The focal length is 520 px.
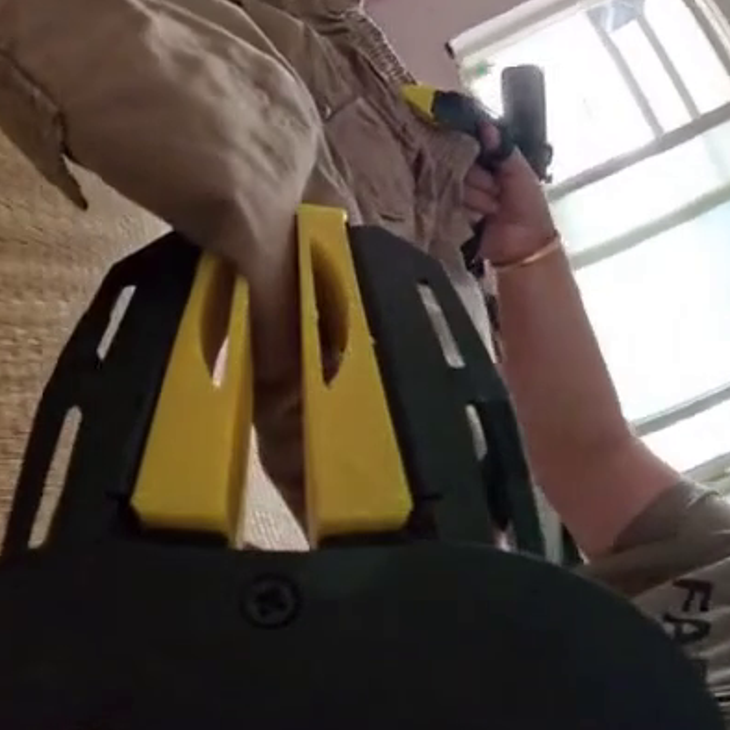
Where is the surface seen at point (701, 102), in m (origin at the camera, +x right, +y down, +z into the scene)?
(2.081, -1.369, 2.514)

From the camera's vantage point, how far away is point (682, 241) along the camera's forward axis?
270.3cm

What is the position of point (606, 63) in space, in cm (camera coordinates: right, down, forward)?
(156.6, -170.9, 266.9)

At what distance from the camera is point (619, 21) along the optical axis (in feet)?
8.506

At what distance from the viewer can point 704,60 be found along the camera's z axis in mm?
2455

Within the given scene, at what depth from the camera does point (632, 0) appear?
253.2 cm

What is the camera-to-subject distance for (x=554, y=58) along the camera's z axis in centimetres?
272.8

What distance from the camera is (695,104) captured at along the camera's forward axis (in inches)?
99.60

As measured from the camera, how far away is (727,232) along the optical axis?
8.540 ft

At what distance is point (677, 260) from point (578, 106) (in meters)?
1.077

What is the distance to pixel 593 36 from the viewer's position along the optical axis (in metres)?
2.656

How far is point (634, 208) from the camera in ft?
9.028

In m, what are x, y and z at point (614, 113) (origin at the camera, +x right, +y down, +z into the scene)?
(1.547, -1.375, 2.697)
